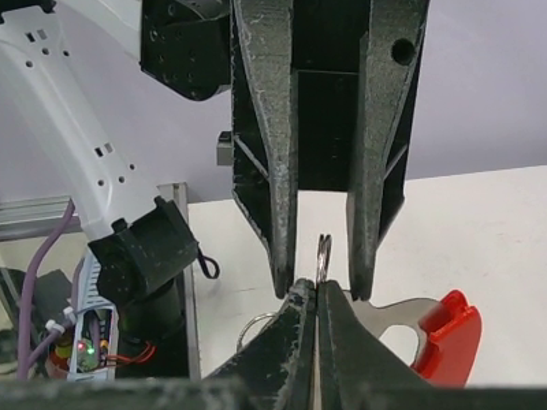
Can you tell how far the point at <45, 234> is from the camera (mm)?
787 millimetres.
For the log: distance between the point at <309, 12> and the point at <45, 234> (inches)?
27.3 inches.
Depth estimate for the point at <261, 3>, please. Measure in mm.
177 millimetres.
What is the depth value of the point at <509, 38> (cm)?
79.9 centimetres.
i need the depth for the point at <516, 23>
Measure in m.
0.788 metres.
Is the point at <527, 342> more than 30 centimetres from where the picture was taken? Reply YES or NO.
YES.
